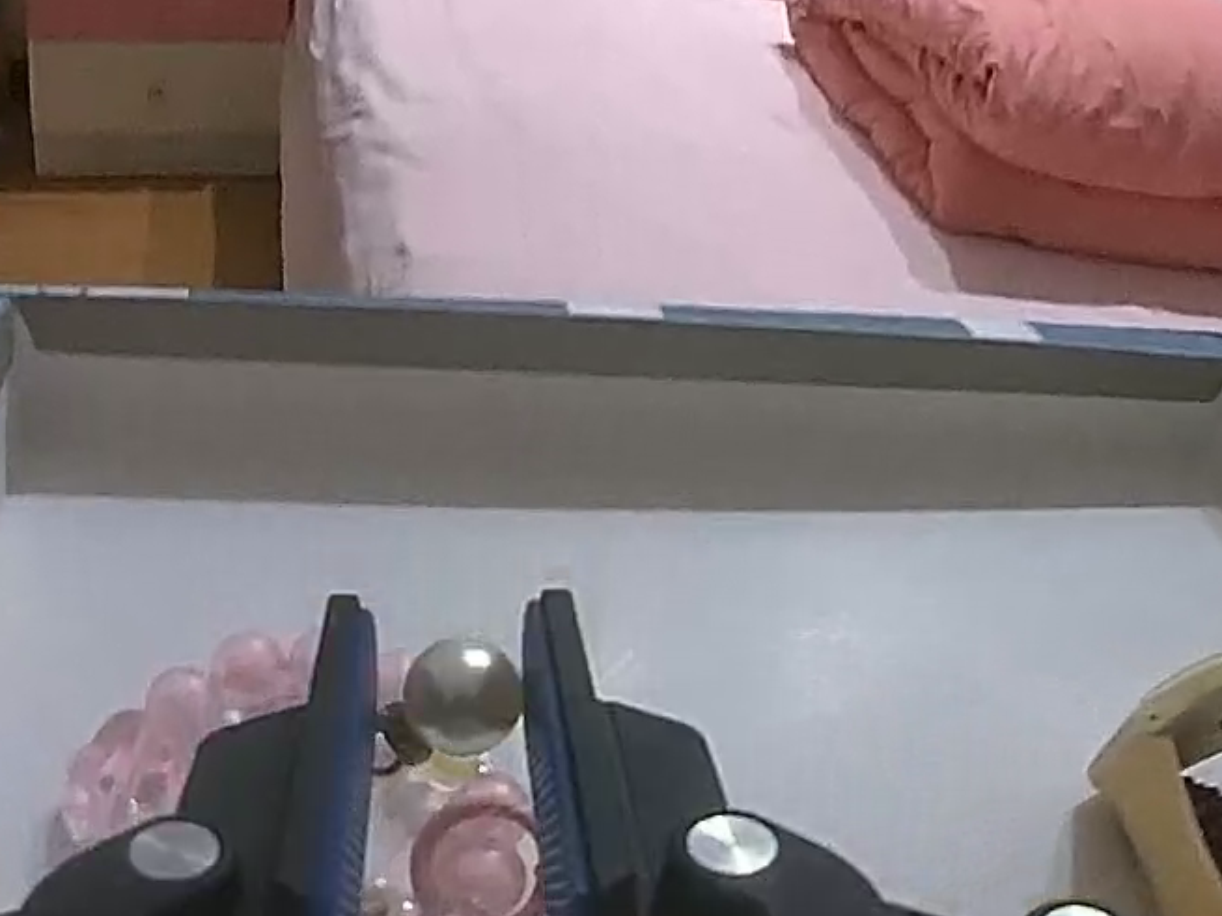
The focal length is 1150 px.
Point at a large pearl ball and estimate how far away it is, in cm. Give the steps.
Position in the image: (458, 696)
Opposite edges: (422, 653), (503, 741)
Span in pixels = √((503 − 422)² + (741 − 653)²) = 120 px
True span ≈ 1.3 cm
Distance = focal length × true span / span in pixels = 1150 × 1.3 / 120 = 12.5 cm
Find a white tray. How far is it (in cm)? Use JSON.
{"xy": [903, 569], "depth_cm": 23.6}
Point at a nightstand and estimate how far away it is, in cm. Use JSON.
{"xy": [157, 13], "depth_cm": 171.6}
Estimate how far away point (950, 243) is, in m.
1.070
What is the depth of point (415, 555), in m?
0.227
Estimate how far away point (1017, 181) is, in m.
1.044
